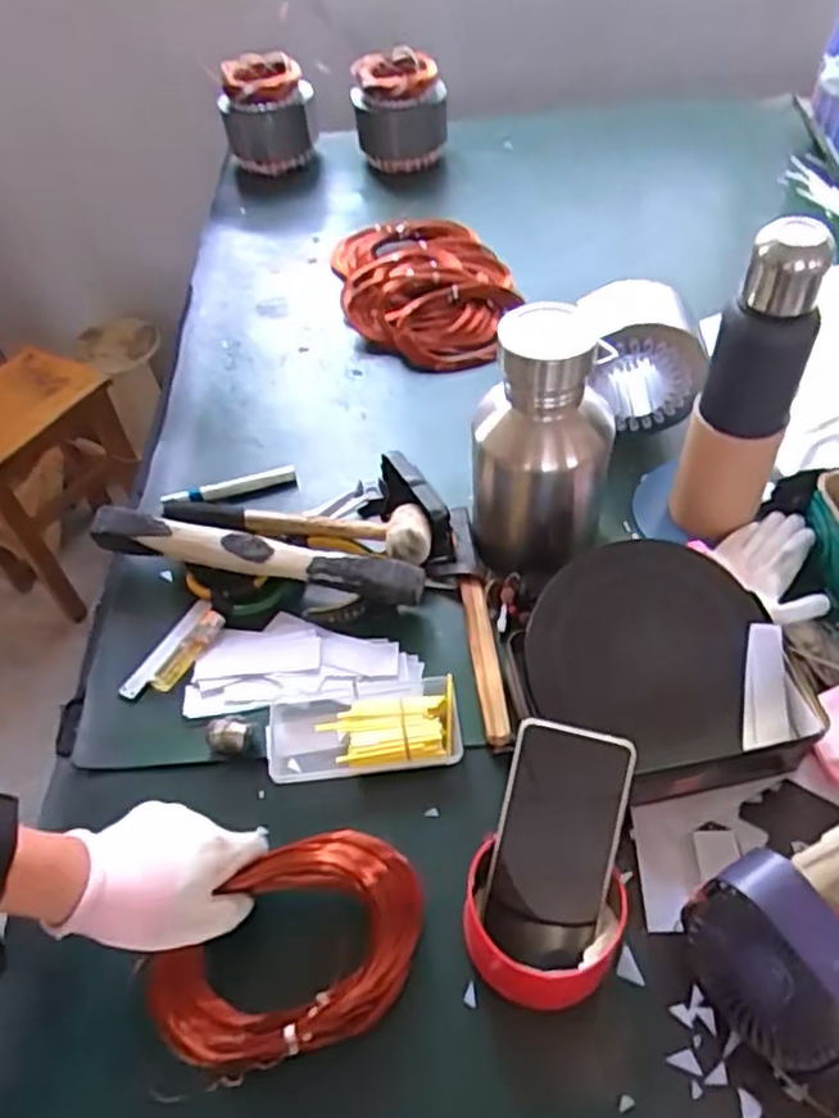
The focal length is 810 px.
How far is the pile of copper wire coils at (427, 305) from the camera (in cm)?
104.3
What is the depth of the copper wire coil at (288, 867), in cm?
54.7
